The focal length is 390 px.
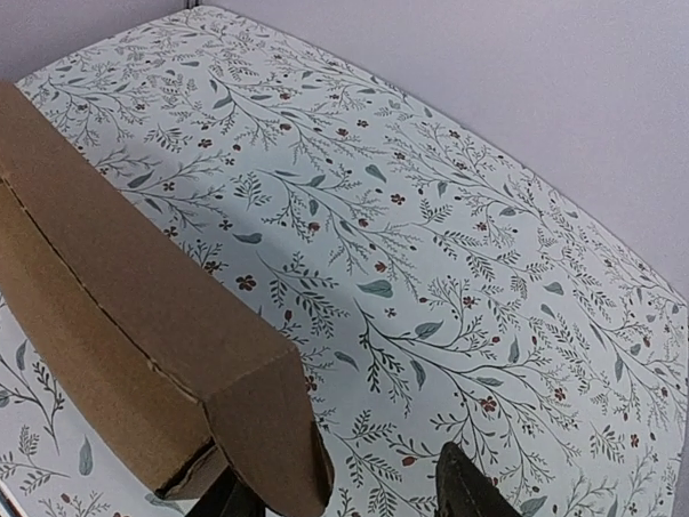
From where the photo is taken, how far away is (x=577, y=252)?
46.7cm

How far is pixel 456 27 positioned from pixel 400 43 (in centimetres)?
10.0

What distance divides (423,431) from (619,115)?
18.58 inches

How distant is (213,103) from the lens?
47.7 cm

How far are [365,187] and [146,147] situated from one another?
26.3cm

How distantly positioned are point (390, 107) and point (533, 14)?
25.4 centimetres

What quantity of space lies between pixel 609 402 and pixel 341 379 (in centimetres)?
30.6

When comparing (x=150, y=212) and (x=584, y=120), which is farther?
(x=584, y=120)

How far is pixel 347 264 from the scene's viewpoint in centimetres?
37.3

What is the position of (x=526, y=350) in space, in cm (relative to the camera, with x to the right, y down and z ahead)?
(18.5, 9.4, 36.0)

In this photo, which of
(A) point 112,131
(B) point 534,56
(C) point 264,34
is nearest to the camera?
(A) point 112,131

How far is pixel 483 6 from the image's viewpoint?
0.436 meters

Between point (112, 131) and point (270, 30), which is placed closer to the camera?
point (112, 131)

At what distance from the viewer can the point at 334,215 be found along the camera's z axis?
1.328 feet

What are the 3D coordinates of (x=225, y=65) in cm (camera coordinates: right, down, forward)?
(-18.5, -30.1, 53.9)

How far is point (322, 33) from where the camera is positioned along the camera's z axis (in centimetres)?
60.8

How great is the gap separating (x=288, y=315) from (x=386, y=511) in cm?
18.1

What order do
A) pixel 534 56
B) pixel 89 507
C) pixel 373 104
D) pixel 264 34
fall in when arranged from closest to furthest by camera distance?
pixel 89 507 → pixel 534 56 → pixel 373 104 → pixel 264 34

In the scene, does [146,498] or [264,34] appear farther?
[264,34]

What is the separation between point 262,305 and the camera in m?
0.328

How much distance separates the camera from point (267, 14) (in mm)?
639

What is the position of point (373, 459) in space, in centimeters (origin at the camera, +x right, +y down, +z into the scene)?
(2.2, 15.5, 27.3)

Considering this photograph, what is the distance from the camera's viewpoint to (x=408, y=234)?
1.355 ft
